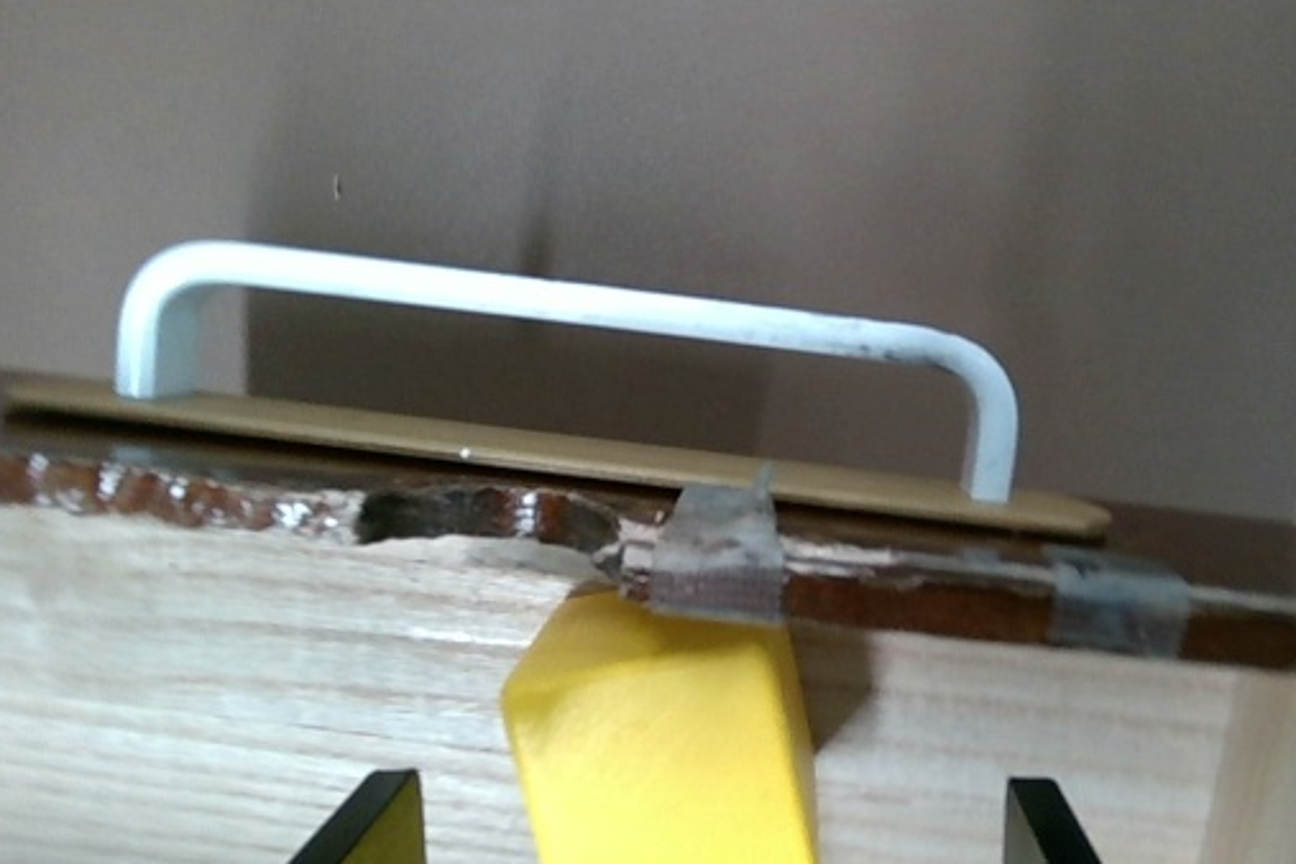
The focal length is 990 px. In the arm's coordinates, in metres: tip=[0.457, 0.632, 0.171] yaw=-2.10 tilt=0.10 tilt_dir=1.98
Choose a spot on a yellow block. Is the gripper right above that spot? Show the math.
Yellow block: at (660, 737)
Going straight down, the gripper lands at: (730, 762)
Offset right in the picture ≈ -0.012 m
Offset up in the picture ≈ 0.005 m
Picture right, in the arm's axes = (cos(yaw), sin(yaw)) = (cos(-2.10), sin(-2.10)) = (-0.505, -0.863)
Picture up, in the arm's axes = (-sin(yaw), cos(yaw)) = (0.863, -0.505)
Move = offset right × picture right + offset up × picture up = -0.012 × (-0.505, -0.863) + 0.005 × (0.863, -0.505) = (0.010, 0.008) m
Target = tip + move = (0.457, 0.632) + (0.010, 0.008) = (0.467, 0.640) m
Length of the move = √(0.010² + 0.008²) = 0.013 m
Lined up (within 0.02 m)? 0.013 < 0.02, so yes
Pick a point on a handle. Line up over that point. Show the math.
Handle: at (164, 295)
Going straight down, the gripper lands at: (730, 762)
Offset right in the picture ≈ -0.106 m
Offset up in the picture ≈ 0.083 m
Picture right, in the arm's axes = (cos(yaw), sin(yaw)) = (cos(-2.10), sin(-2.10)) = (-0.505, -0.863)
Picture up, in the arm's axes = (-sin(yaw), cos(yaw)) = (0.863, -0.505)
Move = offset right × picture right + offset up × picture up = -0.106 × (-0.505, -0.863) + 0.083 × (0.863, -0.505) = (0.125, 0.050) m
Target = tip + move = (0.457, 0.632) + (0.125, 0.050) = (0.582, 0.682) m
Length of the move = √(0.125² + 0.050²) = 0.135 m
Already lined up (within 0.02 m)? 0.135 ≥ 0.02, so no
